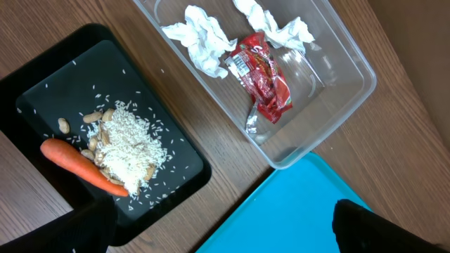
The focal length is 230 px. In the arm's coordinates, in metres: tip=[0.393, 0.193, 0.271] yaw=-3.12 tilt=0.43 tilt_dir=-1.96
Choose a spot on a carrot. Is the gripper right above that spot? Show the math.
Carrot: pixel (60, 152)
Spot straight below the gripper: (195, 136)
Offset right in the image ~ -0.184 m
Offset up in the image ~ -0.017 m
Image right, in the arm's axes = (cos(yaw), sin(yaw)) = (cos(-3.12), sin(-3.12)) = (-1.000, -0.022)
Image up, in the arm's axes = (-sin(yaw), cos(yaw)) = (0.022, -1.000)
Move = offset right * image right + offset up * image up = -0.184 * (-1.000, -0.022) + (-0.017) * (0.022, -1.000) = (0.184, 0.021) m
New position = tip + move = (0.393, 0.193) + (0.184, 0.021) = (0.577, 0.214) m
Distance to move = sqrt(0.184**2 + 0.021**2) = 0.185 m
Lined up (within 0.02 m)? 0.185 >= 0.02, so no
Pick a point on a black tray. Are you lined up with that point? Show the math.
Black tray: pixel (49, 88)
Spot straight below the gripper: (195, 136)
Offset right in the image ~ -0.208 m
Offset up in the image ~ 0.071 m
Image right, in the arm's axes = (cos(yaw), sin(yaw)) = (cos(-3.12), sin(-3.12)) = (-1.000, -0.022)
Image up, in the arm's axes = (-sin(yaw), cos(yaw)) = (0.022, -1.000)
Move = offset right * image right + offset up * image up = -0.208 * (-1.000, -0.022) + 0.071 * (0.022, -1.000) = (0.210, -0.066) m
New position = tip + move = (0.393, 0.193) + (0.210, -0.066) = (0.603, 0.127) m
Distance to move = sqrt(0.210**2 + (-0.066)**2) = 0.220 m
Lined up (within 0.02 m)? 0.220 >= 0.02, so no
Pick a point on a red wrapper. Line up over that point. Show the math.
Red wrapper: pixel (252, 63)
Spot straight below the gripper: (195, 136)
Offset right in the image ~ 0.083 m
Offset up in the image ~ 0.113 m
Image right, in the arm's axes = (cos(yaw), sin(yaw)) = (cos(-3.12), sin(-3.12)) = (-1.000, -0.022)
Image up, in the arm's axes = (-sin(yaw), cos(yaw)) = (0.022, -1.000)
Move = offset right * image right + offset up * image up = 0.083 * (-1.000, -0.022) + 0.113 * (0.022, -1.000) = (-0.081, -0.115) m
New position = tip + move = (0.393, 0.193) + (-0.081, -0.115) = (0.312, 0.078) m
Distance to move = sqrt((-0.081)**2 + (-0.115)**2) = 0.141 m
Already lined up (within 0.02 m)? 0.141 >= 0.02, so no
